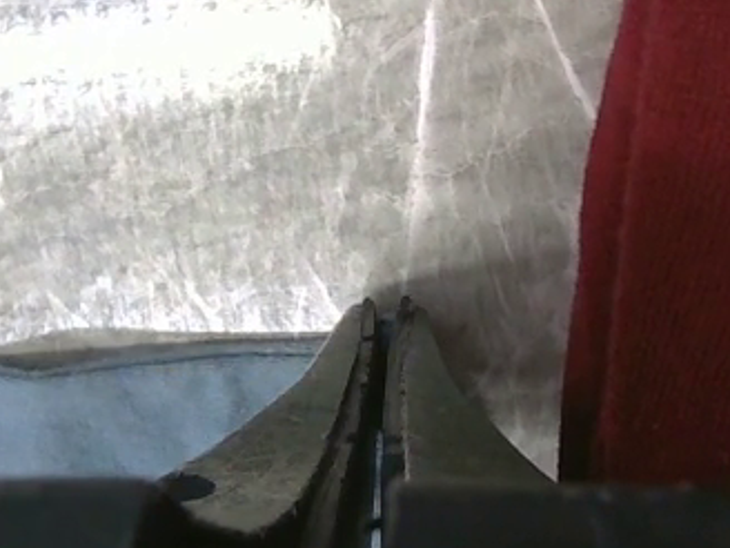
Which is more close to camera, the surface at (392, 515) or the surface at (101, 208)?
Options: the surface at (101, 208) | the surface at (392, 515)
the surface at (392, 515)
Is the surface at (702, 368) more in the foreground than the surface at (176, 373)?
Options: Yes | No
Yes
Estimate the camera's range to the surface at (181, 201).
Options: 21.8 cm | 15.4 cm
15.4 cm
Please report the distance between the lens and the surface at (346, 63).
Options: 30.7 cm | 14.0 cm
14.0 cm
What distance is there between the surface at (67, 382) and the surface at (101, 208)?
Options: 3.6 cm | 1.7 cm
3.6 cm
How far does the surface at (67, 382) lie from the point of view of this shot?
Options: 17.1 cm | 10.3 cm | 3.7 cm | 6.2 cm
17.1 cm
